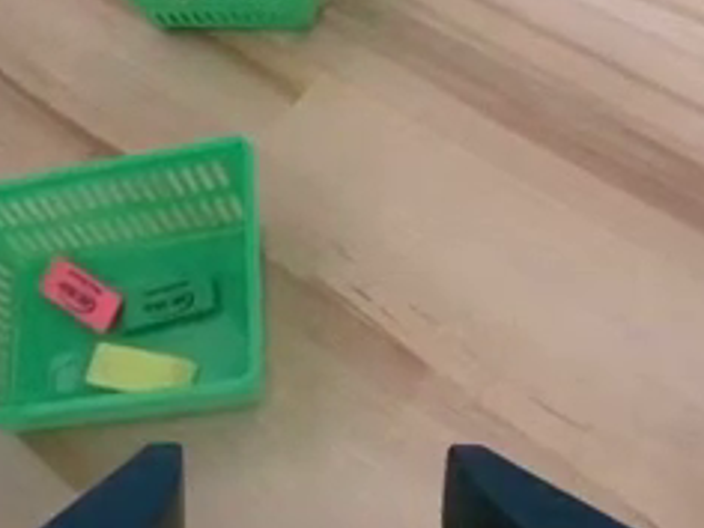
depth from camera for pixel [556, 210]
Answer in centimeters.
43.4 centimetres

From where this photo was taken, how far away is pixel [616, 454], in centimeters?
38.6 centimetres

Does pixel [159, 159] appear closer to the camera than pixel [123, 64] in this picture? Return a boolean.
true

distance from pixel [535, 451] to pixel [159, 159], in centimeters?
19.9 centimetres

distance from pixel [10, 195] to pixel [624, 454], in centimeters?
28.6 centimetres

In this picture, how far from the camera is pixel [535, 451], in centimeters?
39.1 centimetres

